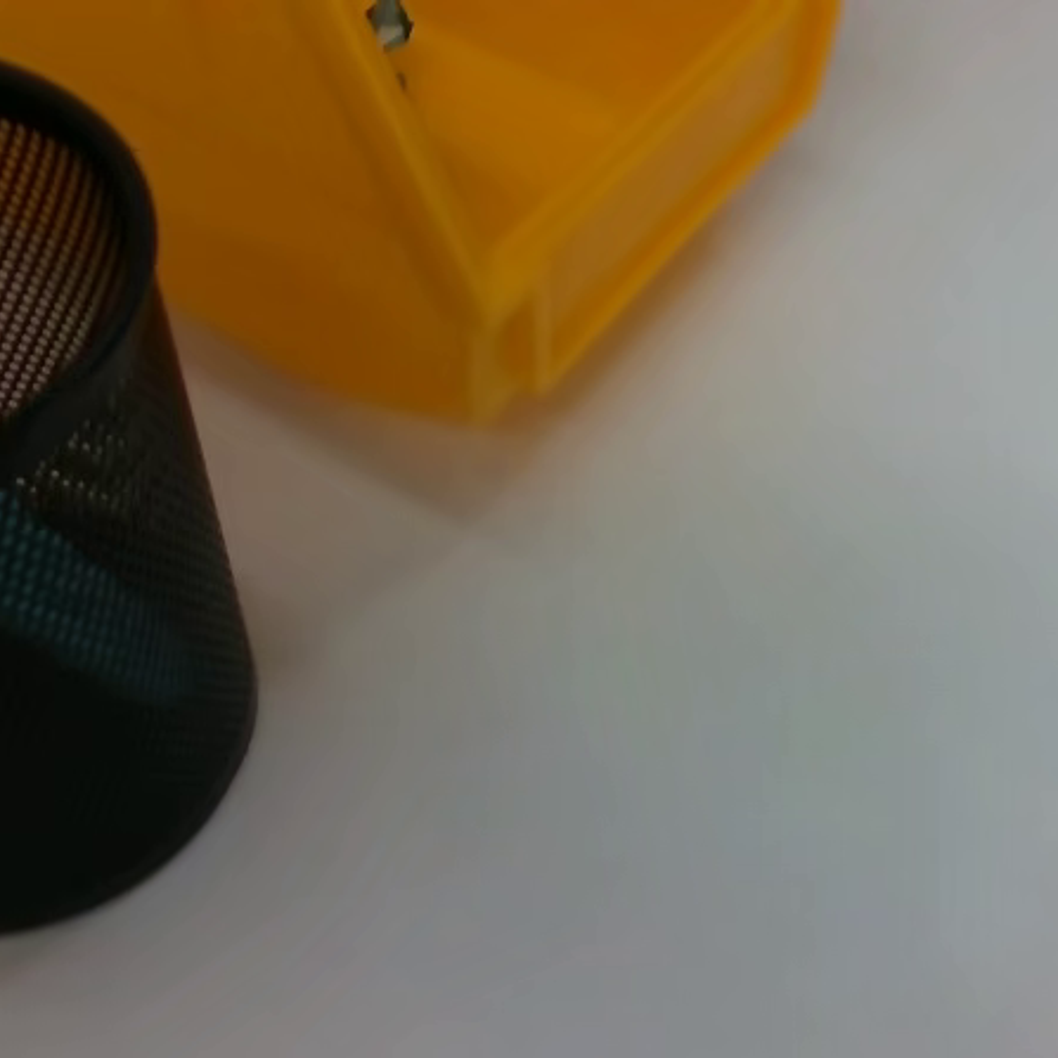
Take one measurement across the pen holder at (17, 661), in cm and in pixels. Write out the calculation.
Actual size ≈ 12.5 cm
Edge pixels: (41, 79), (41, 924)
Size in the image = 924 − 79 = 845 px
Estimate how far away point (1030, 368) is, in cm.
31.0
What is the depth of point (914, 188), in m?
0.343
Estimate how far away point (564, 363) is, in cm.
26.3
